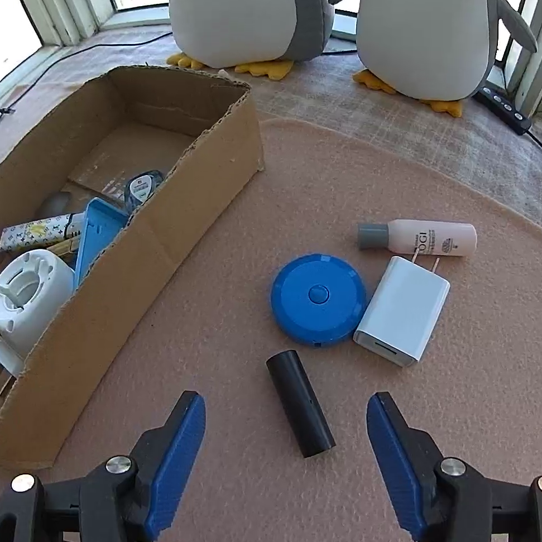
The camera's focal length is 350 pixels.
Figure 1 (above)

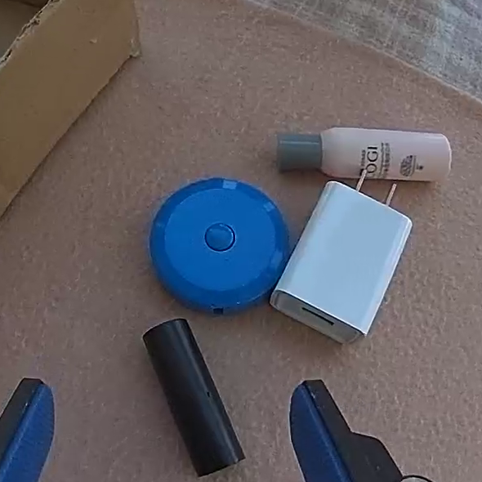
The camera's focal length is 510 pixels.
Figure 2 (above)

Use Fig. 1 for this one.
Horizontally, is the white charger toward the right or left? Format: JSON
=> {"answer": "right"}
